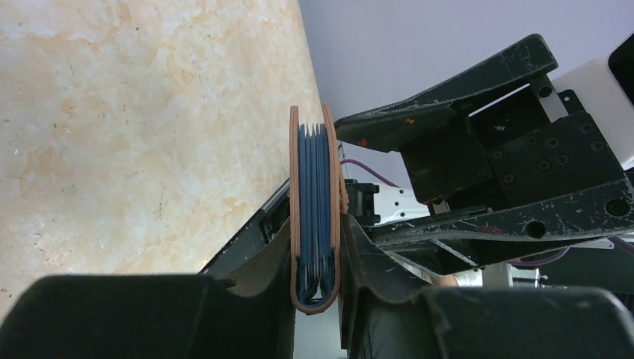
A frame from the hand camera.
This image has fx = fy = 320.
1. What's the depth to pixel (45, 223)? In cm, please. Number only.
23.9
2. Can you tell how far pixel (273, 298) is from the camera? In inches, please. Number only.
2.7
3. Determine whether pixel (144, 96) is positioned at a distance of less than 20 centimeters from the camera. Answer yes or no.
no
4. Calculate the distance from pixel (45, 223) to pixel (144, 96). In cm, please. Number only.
14.4
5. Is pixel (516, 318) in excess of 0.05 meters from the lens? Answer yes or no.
no
